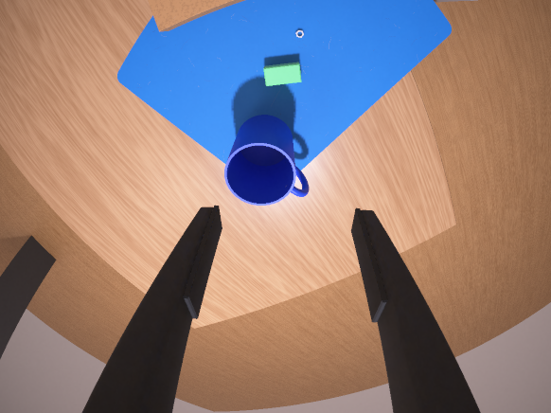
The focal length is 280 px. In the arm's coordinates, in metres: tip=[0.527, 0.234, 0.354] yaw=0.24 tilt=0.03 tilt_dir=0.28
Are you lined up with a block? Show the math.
Block: at (282, 74)
Spot straight below the gripper: (283, 77)
Error right in the picture ≈ -0.001 m
Error up in the picture ≈ 0.004 m
Picture right, in the arm's axes = (cos(yaw), sin(yaw)) = (cos(0.24), sin(0.24)) = (0.971, 0.238)
Picture up, in the arm's axes = (-sin(yaw), cos(yaw)) = (-0.238, 0.971)
Move = error right · picture right + error up · picture up = -0.001 · (0.971, 0.238) + 0.004 · (-0.238, 0.971) = (-0.002, 0.004) m
Target = tip + move = (0.527, 0.234) + (-0.002, 0.004) = (0.525, 0.238) m
Length of the move = √((-0.002)² + 0.004²) = 0.004 m
Lined up (within 0.02 m)? 0.004 < 0.02, so yes
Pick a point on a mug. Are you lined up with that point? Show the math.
Mug: at (263, 164)
Spot straight below the gripper: (283, 77)
Error right in the picture ≈ -0.030 m
Error up in the picture ≈ -0.139 m
Picture right, in the arm's axes = (cos(yaw), sin(yaw)) = (cos(0.24), sin(0.24)) = (0.971, 0.238)
Picture up, in the arm's axes = (-sin(yaw), cos(yaw)) = (-0.238, 0.971)
Move = error right · picture right + error up · picture up = -0.030 · (0.971, 0.238) + (-0.139) · (-0.238, 0.971) = (0.004, -0.142) m
Target = tip + move = (0.527, 0.234) + (0.004, -0.142) = (0.531, 0.092) m
Length of the move = √(0.004² + (-0.142)²) = 0.142 m
Lined up (within 0.02 m)? 0.142 ≥ 0.02, so no
